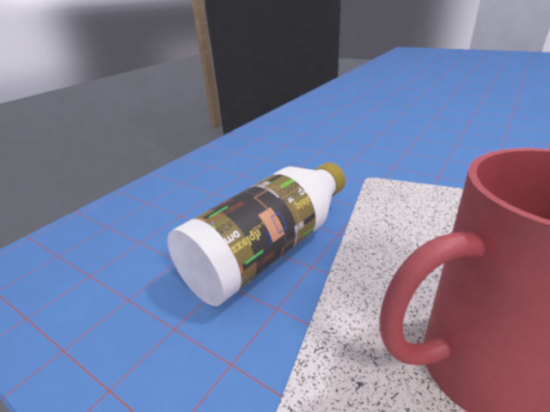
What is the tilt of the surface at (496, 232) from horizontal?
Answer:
Around 90 deg.
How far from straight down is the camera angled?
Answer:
Around 58 deg.
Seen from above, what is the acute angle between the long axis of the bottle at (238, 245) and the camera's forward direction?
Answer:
Around 44 deg.
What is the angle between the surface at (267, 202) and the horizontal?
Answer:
Around 25 deg.
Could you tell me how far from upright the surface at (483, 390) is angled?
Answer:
Around 0 deg.
